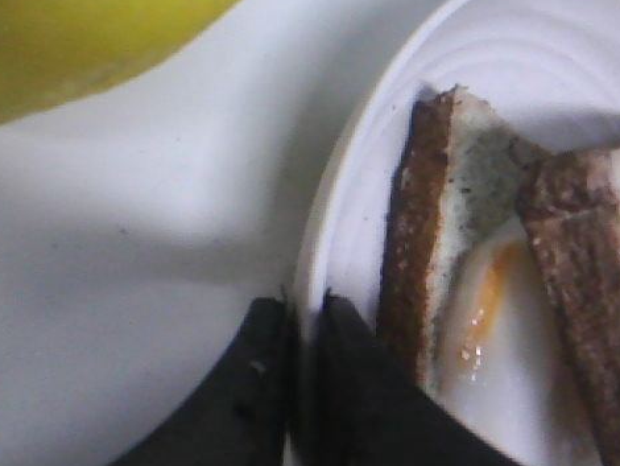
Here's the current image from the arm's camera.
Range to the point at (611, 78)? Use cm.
20.4 cm.
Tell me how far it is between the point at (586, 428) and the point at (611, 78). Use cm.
10.5 cm.
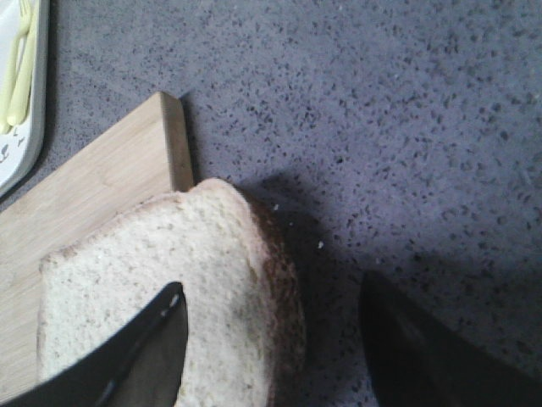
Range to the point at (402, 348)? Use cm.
8.3 cm.
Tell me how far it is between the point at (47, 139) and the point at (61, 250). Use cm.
16.0 cm.
